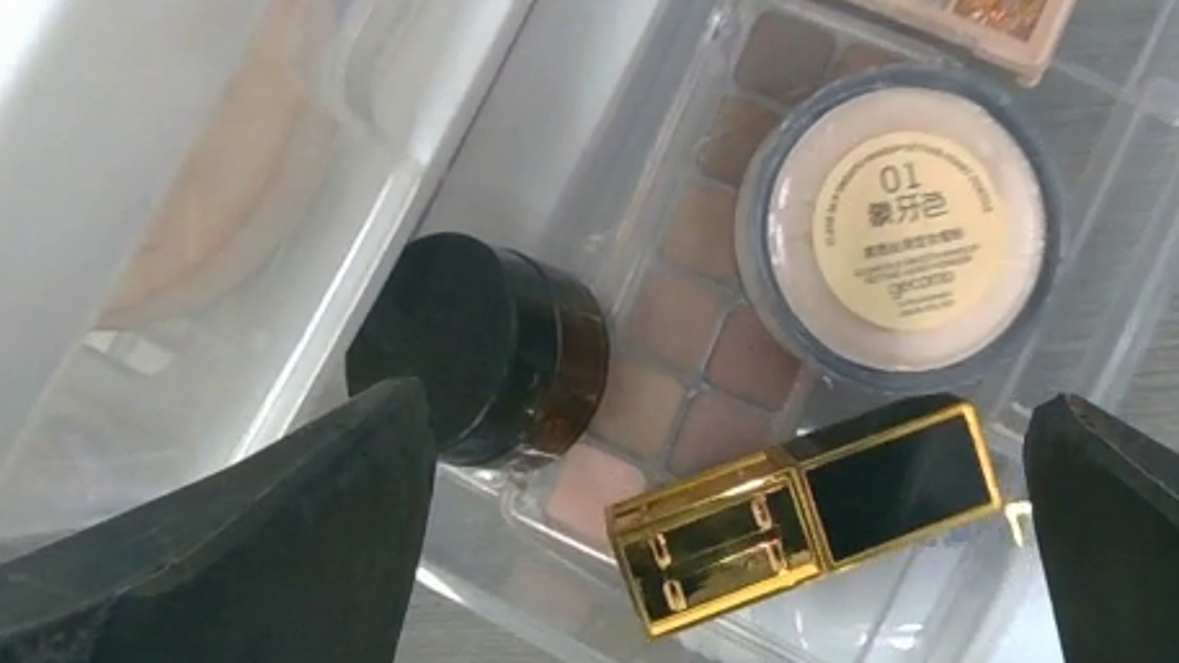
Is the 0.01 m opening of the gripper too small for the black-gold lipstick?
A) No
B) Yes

B

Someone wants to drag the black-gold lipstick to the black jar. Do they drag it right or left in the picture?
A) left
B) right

A

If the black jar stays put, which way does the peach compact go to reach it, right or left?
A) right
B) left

B

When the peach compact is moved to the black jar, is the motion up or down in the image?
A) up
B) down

B

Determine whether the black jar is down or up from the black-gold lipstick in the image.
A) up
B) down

A

